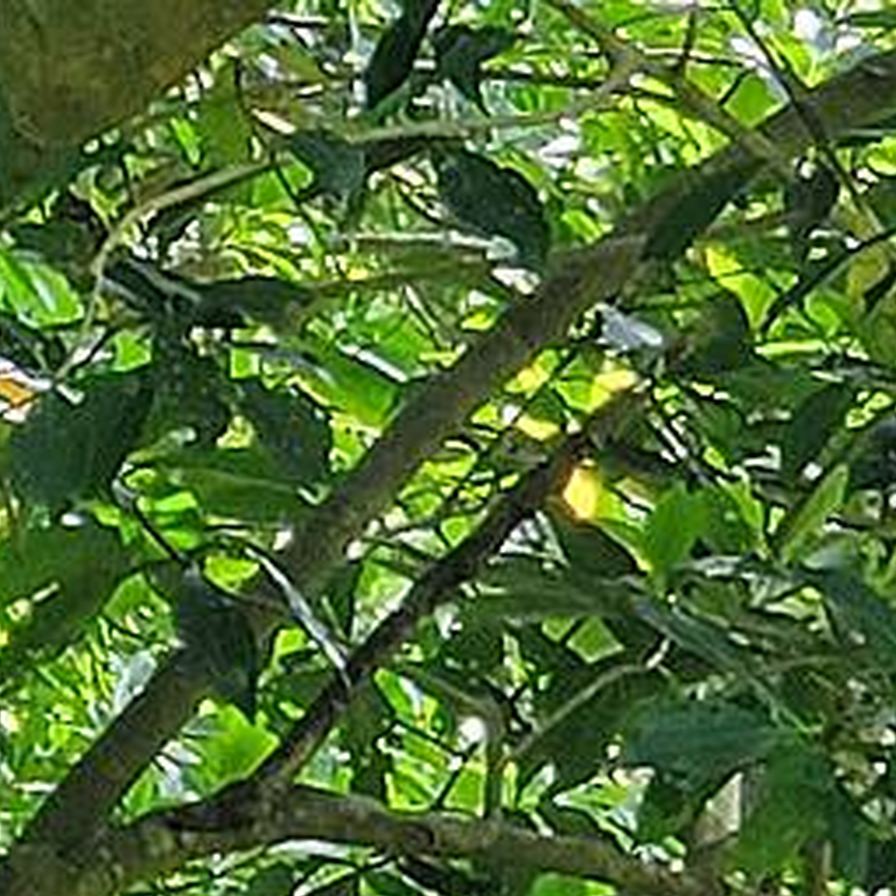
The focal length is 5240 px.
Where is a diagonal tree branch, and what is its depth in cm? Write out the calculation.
Pixel: (400, 628)
Endpoints: (204, 827), (628, 397)
Apparent size = √((628 − 204)² + (827 − 397)²) = 604 px
Physical size ≈ 47.2 cm
Depth = focal length × physical size / apparent size = 5240 × 47.2 / 604 = 409.5 cm
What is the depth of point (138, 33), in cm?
350.3
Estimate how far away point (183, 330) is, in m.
3.600
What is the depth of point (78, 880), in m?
4.286
